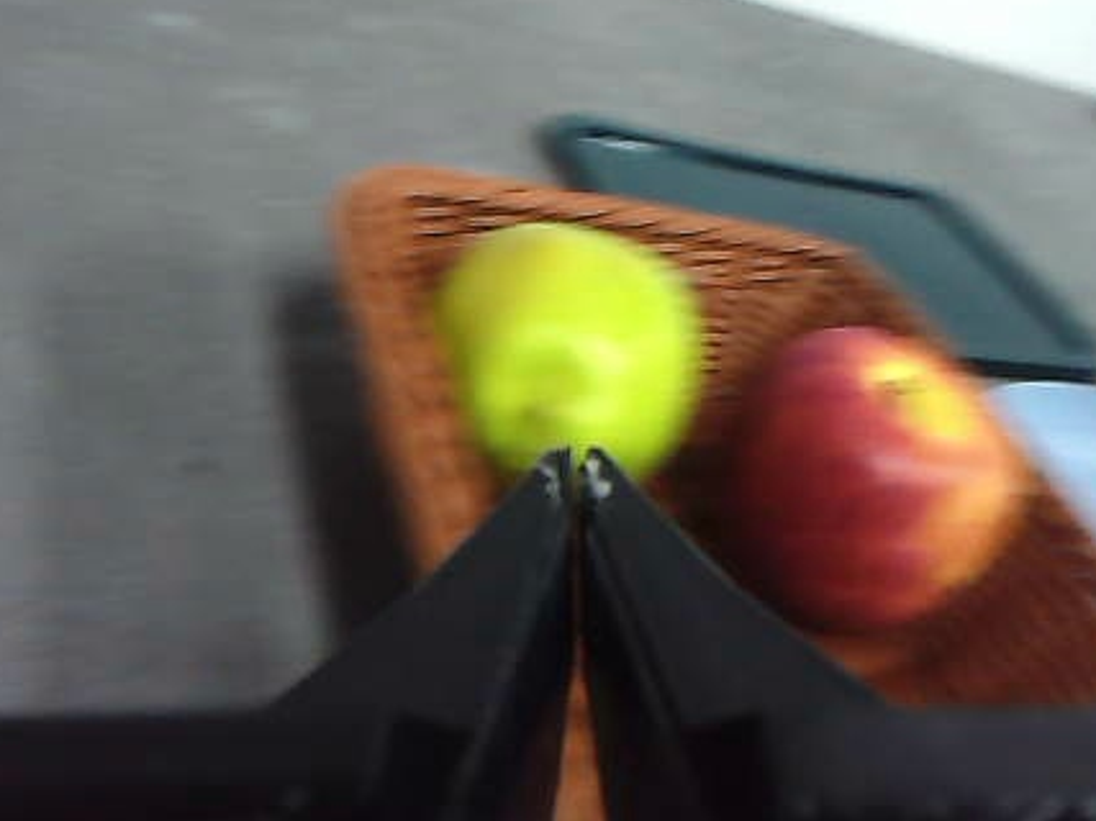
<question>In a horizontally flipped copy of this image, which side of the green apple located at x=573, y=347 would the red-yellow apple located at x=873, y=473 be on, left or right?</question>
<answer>Left</answer>
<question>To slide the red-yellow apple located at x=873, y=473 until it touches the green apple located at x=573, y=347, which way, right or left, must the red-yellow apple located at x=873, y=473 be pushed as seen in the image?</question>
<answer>Left</answer>
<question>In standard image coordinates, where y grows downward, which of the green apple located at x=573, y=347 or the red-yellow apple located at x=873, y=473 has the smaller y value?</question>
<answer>The green apple</answer>
